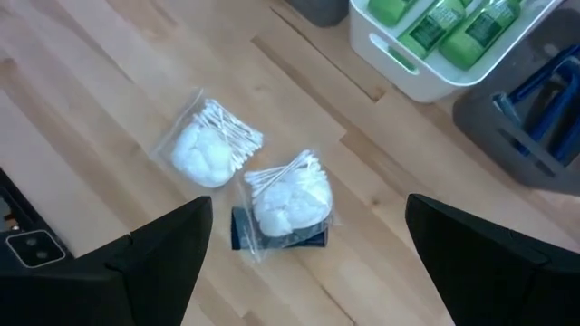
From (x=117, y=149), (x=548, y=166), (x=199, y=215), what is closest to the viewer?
(x=199, y=215)

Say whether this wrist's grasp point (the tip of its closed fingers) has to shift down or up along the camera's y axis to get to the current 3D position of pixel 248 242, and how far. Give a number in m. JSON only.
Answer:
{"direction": "down", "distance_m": 0.064}

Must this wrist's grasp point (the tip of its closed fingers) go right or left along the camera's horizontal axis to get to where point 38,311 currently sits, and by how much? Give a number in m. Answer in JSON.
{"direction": "left", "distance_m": 0.046}

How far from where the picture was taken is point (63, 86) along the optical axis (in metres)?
0.359

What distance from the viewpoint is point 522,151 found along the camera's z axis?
0.252 meters

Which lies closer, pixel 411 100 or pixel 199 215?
pixel 199 215

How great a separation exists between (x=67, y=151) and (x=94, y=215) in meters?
0.085

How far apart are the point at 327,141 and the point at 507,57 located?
0.696ft

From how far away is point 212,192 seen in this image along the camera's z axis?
329 mm

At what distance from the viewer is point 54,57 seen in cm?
36.4

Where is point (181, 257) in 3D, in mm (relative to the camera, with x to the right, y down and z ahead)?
(-30, 27, 82)

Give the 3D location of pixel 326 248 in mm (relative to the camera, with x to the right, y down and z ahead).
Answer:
(40, 92, 312)

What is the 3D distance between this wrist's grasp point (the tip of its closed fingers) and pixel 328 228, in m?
0.213

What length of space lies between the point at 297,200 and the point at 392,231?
0.108 meters

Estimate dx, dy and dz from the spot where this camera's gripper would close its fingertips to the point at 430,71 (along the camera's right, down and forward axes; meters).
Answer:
(0.107, -0.093, 0.135)

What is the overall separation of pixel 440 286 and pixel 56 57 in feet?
1.521

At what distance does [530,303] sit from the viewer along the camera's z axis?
0.064 meters

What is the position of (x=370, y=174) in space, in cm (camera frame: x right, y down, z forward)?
(8.7, 1.4, 31.7)

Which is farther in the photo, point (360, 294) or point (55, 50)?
point (55, 50)

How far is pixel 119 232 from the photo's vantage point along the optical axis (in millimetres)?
334

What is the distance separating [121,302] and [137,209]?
310 millimetres

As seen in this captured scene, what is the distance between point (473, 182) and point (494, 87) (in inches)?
4.09

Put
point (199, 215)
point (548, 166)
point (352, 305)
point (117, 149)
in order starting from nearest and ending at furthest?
1. point (199, 215)
2. point (548, 166)
3. point (352, 305)
4. point (117, 149)

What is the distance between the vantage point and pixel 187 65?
1.141 feet

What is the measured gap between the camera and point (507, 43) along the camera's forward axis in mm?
250

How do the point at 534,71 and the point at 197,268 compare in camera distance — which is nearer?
the point at 197,268

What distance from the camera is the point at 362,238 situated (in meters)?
0.310
